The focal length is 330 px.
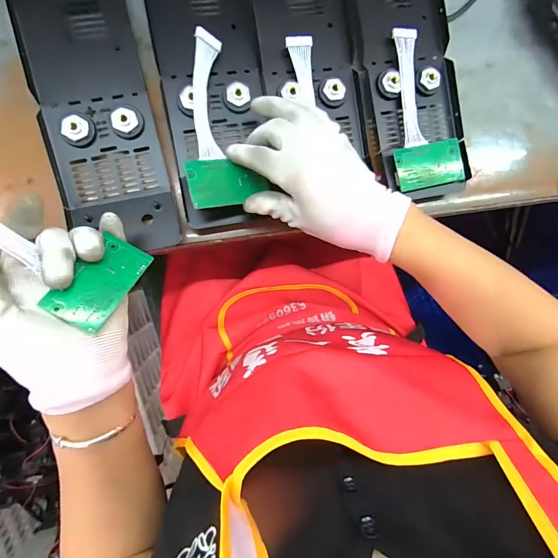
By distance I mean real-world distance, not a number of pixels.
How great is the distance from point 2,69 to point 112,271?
23.1 centimetres

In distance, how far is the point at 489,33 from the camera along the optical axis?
382 millimetres

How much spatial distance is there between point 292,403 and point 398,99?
32.7cm

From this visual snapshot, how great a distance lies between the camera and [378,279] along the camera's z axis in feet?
1.880

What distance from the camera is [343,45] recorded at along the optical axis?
1.140 feet

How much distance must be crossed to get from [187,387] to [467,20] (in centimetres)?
56.0

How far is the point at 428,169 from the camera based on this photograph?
1.155ft

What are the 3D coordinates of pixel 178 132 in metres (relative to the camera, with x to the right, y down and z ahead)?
(-0.098, -0.142, 0.323)

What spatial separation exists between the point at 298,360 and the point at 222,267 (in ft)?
0.845

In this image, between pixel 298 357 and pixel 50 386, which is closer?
pixel 50 386

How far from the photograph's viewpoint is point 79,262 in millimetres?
249

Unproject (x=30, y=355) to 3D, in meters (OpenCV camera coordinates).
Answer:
(-0.165, 0.051, 0.221)

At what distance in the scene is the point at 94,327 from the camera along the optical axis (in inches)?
9.36

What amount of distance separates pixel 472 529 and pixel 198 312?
37.9cm

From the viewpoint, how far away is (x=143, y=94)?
315mm

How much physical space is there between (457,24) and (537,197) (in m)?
0.225

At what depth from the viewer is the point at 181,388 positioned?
456 millimetres

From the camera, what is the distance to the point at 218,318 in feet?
1.529

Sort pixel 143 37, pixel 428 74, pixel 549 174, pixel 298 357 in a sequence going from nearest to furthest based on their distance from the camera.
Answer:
pixel 298 357, pixel 143 37, pixel 428 74, pixel 549 174

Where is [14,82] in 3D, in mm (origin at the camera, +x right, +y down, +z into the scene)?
(-246, -182, 308)

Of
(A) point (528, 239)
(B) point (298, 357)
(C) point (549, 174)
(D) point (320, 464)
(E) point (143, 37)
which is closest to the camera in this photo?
(D) point (320, 464)

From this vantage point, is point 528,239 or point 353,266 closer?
point 353,266

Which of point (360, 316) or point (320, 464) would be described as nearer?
point (320, 464)
